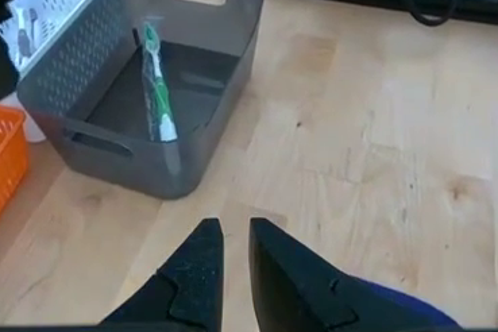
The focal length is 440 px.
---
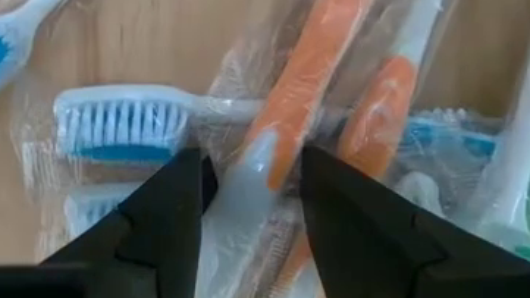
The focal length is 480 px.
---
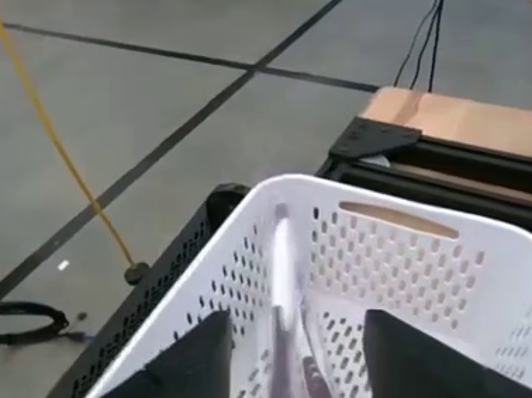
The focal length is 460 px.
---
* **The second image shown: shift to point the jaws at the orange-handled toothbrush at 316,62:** Right 14mm and up 24mm.
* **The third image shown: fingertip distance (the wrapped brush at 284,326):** 135mm.
